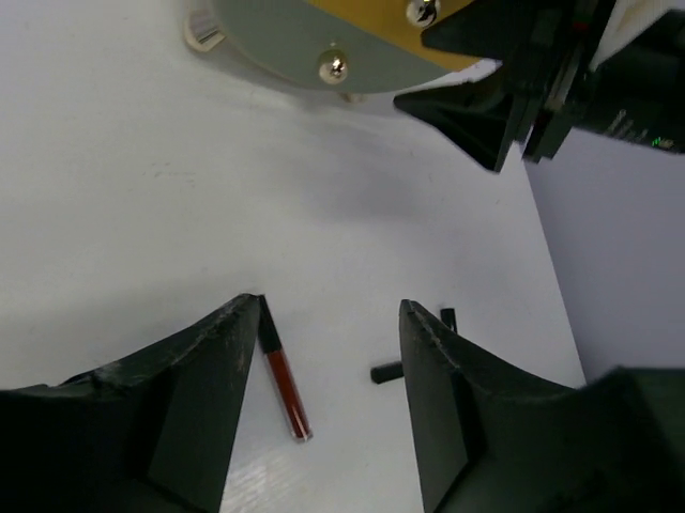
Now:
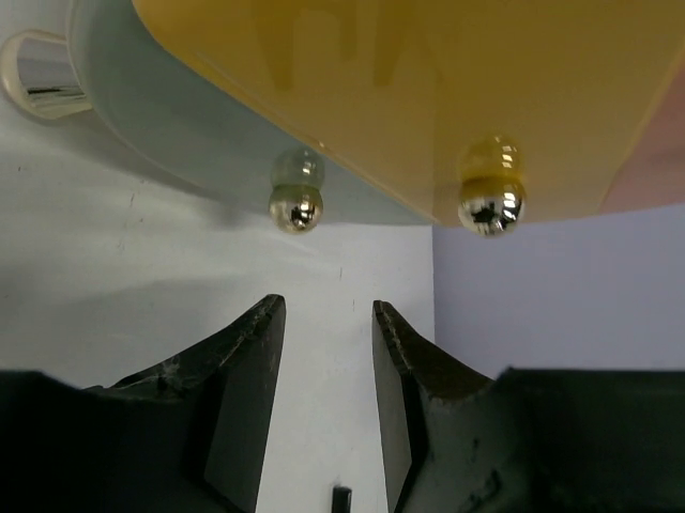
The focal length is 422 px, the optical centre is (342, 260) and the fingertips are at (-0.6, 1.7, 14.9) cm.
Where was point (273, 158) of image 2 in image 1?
[316, 37]
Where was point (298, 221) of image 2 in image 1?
[334, 72]
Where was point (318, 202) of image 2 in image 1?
[344, 59]
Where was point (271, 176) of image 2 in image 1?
[317, 51]
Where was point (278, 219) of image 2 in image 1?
[323, 74]
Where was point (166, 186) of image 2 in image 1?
[269, 88]
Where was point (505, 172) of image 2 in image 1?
out of view
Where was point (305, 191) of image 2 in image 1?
[334, 53]
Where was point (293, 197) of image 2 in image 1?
[328, 58]
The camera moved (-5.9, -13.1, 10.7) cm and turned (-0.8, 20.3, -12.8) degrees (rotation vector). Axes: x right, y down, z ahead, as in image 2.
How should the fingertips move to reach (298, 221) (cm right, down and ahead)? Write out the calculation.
In image 1: (334, 72)
Lens distortion: small
Corrected for the turn = (334, 72) rotated by (0.8, -20.3, 12.8) degrees = (225, 40)
Shift in y = 40 - 221 = -181 px
Pixels from centre = 40 - 260 = -220 px
Depth = (focal length * move down - pixels from centre * move ahead) / shift = (422 * (-13.1) - (-220) * 10.7) / (-181) = (-5528.2 - (-2354)) / (-181) = -3174.2 / (-181) = 17.5 cm
Right of the camera = (x - centre x) * depth / focal length = (298 - 342) * 17.5 / 422 = -1.8 cm
Down from the camera = (y - centre y) * depth / focal length = (221 - 260) * 17.5 / 422 = -1.6 cm
Offset = (right, down, depth) - fingertips = (-1.8, -1.6, 17.5) - (-0.6, 1.7, 14.9) = (-1.2, -3.3, 2.6) cm
If I closed now, would that point be between the fingertips? no
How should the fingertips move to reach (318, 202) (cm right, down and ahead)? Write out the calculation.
In image 1: (344, 59)
Lens distortion: small
Corrected for the turn = (344, 59) rotated by (0.8, -20.3, 12.8) degrees = (238, 31)
Shift in y = 31 - 202 = -171 px
Pixels from centre = 31 - 260 = -229 px
Depth = (focal length * move down - pixels from centre * move ahead) / shift = (422 * (-13.1) - (-229) * 10.7) / (-171) = (-5528.2 - (-2450.3)) / (-171) = -3077.9 / (-171) = 18.0 cm
Right of the camera = (x - centre x) * depth / focal length = (318 - 342) * 18.0 / 422 = -1.0 cm
Down from the camera = (y - centre y) * depth / focal length = (202 - 260) * 18.0 / 422 = -2.5 cm
Offset = (right, down, depth) - fingertips = (-1.0, -2.5, 18.0) - (-0.6, 1.7, 14.9) = (-0.4, -4.2, 3.1) cm
If I closed now, would that point be between the fingertips? no
